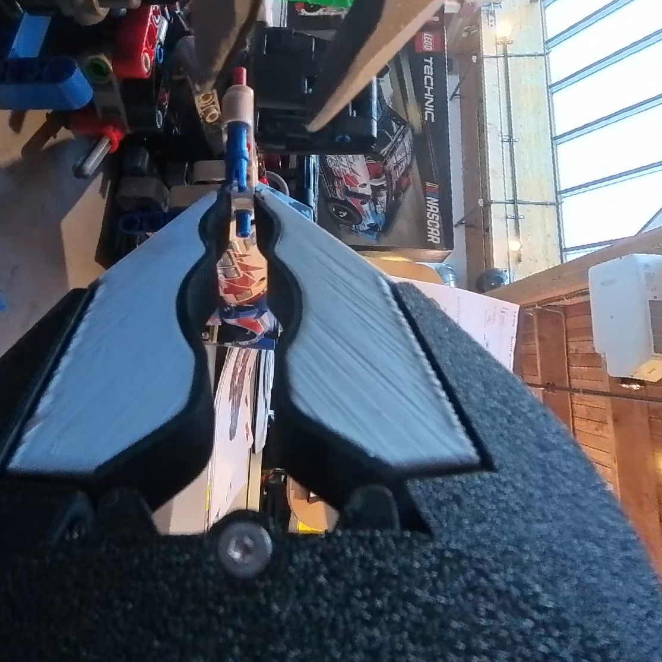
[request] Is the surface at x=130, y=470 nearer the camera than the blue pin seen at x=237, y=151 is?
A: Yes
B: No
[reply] A
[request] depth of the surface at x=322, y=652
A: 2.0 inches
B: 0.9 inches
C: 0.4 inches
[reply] A
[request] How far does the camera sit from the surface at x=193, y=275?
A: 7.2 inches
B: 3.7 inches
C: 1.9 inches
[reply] B
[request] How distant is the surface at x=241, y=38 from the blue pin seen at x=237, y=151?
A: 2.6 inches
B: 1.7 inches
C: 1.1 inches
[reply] C
